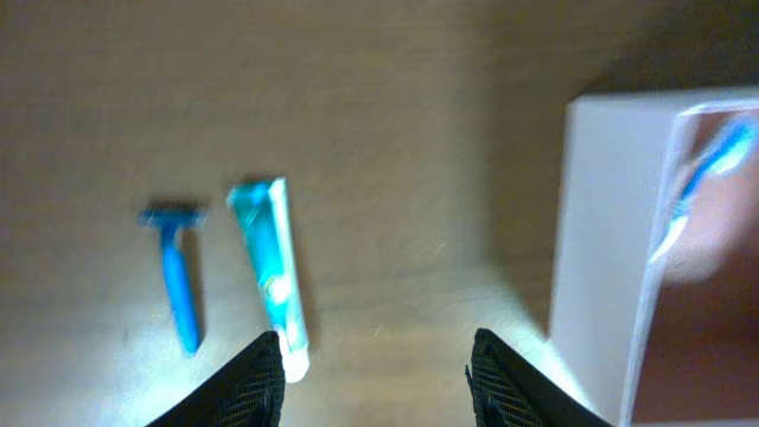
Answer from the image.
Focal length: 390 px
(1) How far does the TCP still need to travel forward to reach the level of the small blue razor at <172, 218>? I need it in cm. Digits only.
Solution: 16.1
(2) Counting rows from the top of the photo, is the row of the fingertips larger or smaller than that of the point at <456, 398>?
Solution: smaller
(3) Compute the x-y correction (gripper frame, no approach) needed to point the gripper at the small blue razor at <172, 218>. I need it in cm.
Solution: left 14.1 / down 4.5
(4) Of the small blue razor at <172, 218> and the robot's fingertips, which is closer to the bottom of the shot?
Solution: the robot's fingertips
